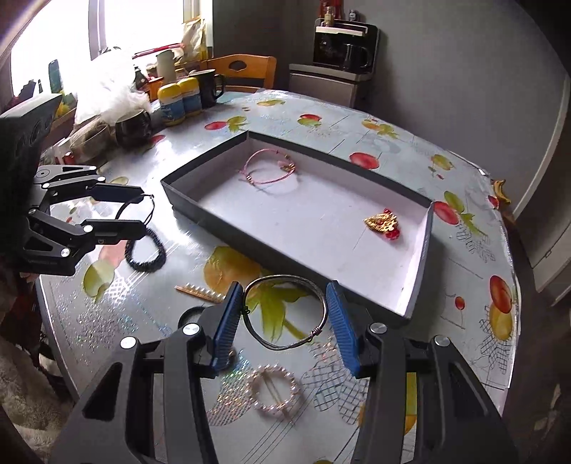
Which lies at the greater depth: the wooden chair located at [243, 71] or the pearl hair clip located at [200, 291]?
The wooden chair, I'd say.

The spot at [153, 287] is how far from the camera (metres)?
That's 0.187 m.

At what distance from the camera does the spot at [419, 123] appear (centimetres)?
That's 103.5 cm.

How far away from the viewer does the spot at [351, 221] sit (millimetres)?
Estimated at 248 mm.

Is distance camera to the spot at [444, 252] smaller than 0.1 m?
no

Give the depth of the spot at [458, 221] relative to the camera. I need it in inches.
Maybe 10.3 in.

